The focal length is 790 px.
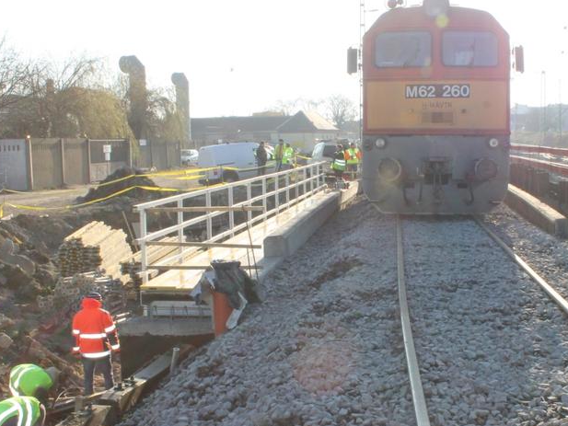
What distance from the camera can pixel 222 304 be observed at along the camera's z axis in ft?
30.4

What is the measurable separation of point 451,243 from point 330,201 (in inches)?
258

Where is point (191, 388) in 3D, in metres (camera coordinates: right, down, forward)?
(-0.81, 1.55, 7.05)

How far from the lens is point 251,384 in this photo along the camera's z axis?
253 inches

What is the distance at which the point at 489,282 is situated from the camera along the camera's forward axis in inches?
355

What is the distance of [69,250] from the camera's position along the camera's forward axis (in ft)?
61.3

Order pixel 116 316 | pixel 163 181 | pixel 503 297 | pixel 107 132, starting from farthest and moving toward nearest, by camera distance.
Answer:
pixel 107 132 → pixel 163 181 → pixel 116 316 → pixel 503 297

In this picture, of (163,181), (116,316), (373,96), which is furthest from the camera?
(163,181)

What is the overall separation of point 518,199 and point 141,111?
40.3 meters

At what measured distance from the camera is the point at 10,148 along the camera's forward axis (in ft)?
101

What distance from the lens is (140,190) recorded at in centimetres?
2619

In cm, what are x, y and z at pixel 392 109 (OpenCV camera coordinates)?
(193, -183, 1404)

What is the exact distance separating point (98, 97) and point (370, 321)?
121 feet

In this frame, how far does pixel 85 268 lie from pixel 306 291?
10086 mm

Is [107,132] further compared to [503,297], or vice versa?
[107,132]

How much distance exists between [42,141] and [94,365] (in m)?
24.4

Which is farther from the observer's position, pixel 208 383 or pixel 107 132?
pixel 107 132

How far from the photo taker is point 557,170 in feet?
76.6

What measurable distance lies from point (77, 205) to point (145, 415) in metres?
17.7

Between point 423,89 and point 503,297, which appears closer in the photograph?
point 503,297

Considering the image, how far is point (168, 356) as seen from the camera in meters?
9.72

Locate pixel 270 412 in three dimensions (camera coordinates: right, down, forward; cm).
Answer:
(-10, 140, 554)

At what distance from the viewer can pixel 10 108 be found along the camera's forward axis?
128 feet
